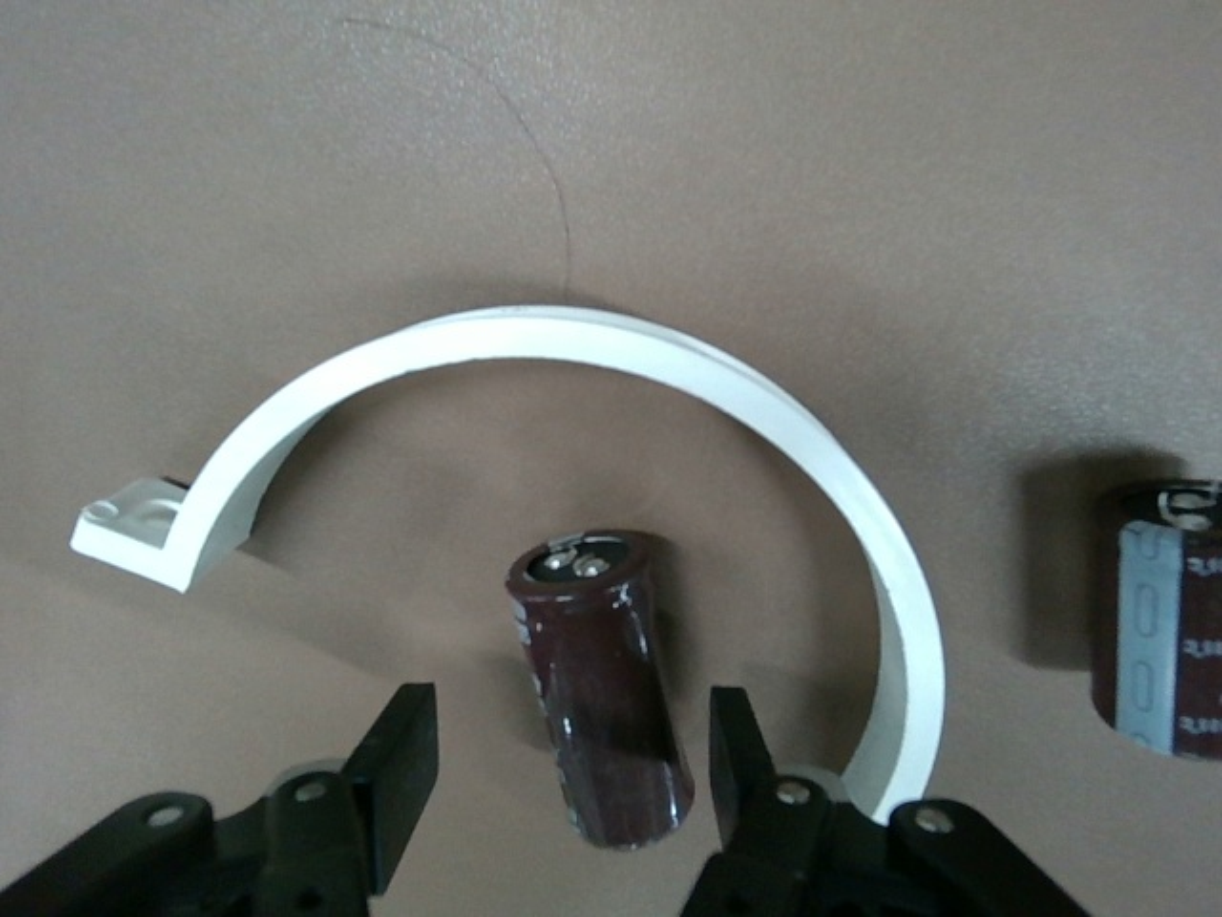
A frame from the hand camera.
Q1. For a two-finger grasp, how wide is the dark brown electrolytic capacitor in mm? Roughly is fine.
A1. 26

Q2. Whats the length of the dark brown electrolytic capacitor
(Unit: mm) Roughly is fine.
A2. 67

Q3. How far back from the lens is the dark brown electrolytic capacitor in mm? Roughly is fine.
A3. 145

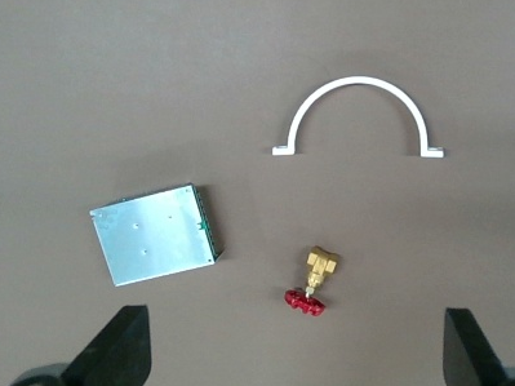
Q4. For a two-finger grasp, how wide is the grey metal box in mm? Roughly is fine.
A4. 137

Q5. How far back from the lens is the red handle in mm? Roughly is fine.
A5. 601

